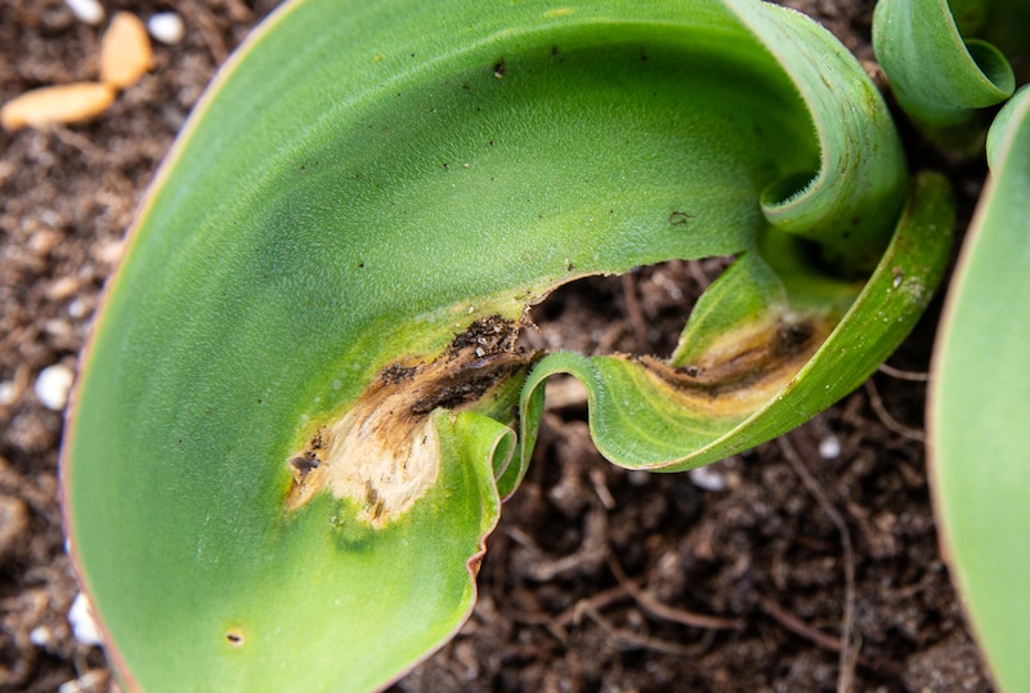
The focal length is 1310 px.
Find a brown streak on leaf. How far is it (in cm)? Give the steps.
Location: (402, 424)
Edge pixels: (289, 509), (518, 326)
Size in the image = sqrt((518 - 289)^2 + (509 - 326)^2) = 293 px
True size: about 2.9 cm
Distance = focal length * true size / size in the image = 1310 * 2.9 / 293 = 13.0 cm
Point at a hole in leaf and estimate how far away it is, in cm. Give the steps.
Location: (617, 311)
Edge pixels: (524, 336), (730, 262)
Size in the image = sqrt((730 - 524)^2 + (336 - 262)^2) = 219 px
True size: about 2.8 cm
Distance = focal length * true size / size in the image = 1310 * 2.8 / 219 = 16.7 cm
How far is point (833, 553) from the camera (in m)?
0.160
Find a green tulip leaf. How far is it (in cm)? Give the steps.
Location: (758, 363)
Edge pixels: (527, 456), (944, 267)
Size in the image = sqrt((944 - 527)^2 + (456 - 267)^2) = 458 px
True size: about 4.6 cm
Distance = focal length * true size / size in the image = 1310 * 4.6 / 458 = 13.2 cm
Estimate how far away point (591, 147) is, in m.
0.131
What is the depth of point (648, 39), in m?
0.128
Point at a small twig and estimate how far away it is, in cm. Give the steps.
Location: (664, 608)
Edge pixels: (608, 566), (743, 626)
Size in the image = sqrt((743 - 608)^2 + (626 - 566)^2) = 148 px
True size: about 1.8 cm
Distance = focal length * true size / size in the image = 1310 * 1.8 / 148 = 15.9 cm
